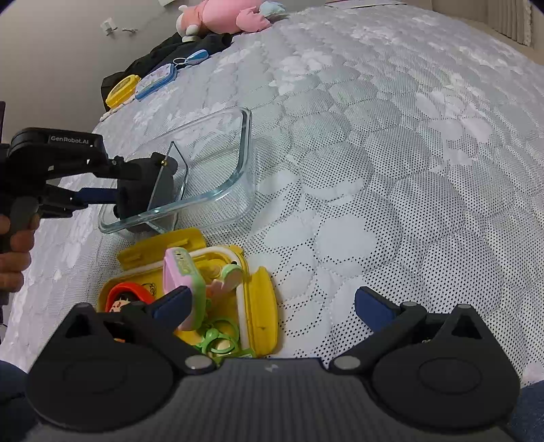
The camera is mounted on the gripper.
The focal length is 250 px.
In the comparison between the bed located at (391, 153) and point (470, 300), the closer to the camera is point (470, 300).
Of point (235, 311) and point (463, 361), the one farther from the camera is point (235, 311).
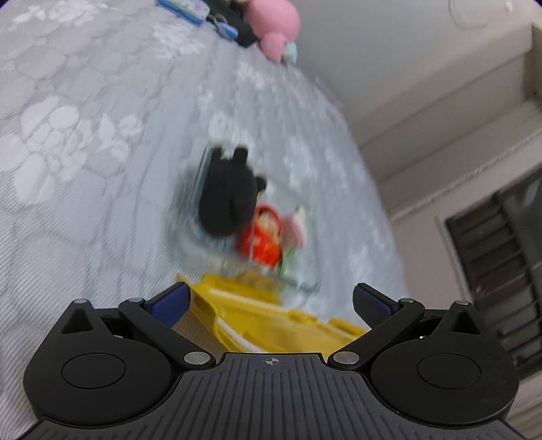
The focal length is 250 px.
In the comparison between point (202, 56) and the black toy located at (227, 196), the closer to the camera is the black toy located at (227, 196).
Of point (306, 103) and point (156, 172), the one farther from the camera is point (306, 103).
